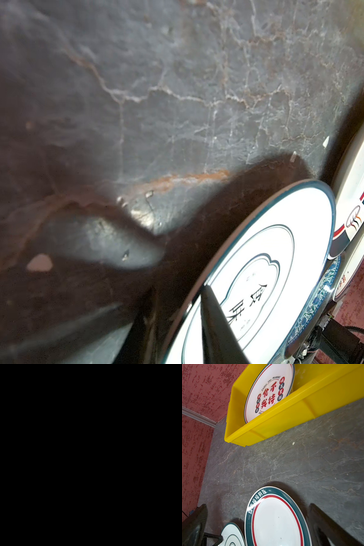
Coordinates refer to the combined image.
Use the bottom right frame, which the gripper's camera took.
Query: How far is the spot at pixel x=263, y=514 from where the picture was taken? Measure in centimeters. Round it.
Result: 27 cm
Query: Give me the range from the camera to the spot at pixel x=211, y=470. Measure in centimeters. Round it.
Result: 57 cm
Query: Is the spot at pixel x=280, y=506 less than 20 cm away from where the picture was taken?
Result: no
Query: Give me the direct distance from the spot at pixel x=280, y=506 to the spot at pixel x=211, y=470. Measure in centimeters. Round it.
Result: 51 cm
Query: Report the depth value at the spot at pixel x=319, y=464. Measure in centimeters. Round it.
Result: 23 cm
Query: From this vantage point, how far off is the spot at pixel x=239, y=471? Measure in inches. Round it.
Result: 15 in
